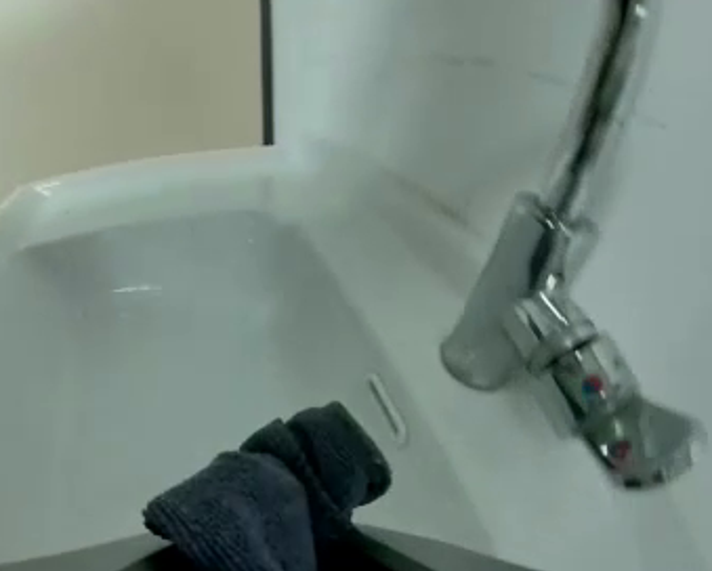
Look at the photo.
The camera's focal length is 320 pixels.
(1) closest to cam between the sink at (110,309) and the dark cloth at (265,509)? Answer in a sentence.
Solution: Between the sink at (110,309) and the dark cloth at (265,509), the one more in the foreground is the dark cloth.
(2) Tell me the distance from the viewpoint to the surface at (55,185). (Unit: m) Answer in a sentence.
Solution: The surface at (55,185) is at a depth of 0.369 m.
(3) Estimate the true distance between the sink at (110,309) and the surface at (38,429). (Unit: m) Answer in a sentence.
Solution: Measured point to point, the sink at (110,309) and the surface at (38,429) are 0.172 m apart.
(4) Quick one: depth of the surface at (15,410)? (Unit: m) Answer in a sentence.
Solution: From the lens, the surface at (15,410) is about 0.207 m away.
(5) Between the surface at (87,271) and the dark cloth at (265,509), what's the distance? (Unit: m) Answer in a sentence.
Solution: A straight line from the surface at (87,271) to the dark cloth at (265,509) would be 0.391 m long.
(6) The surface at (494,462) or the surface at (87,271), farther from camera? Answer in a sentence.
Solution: Of the surface at (494,462) and the surface at (87,271), the more remote from the camera is the surface at (87,271).
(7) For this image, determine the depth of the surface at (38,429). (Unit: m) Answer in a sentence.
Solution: The surface at (38,429) has a depth from the camera of 0.205 m.
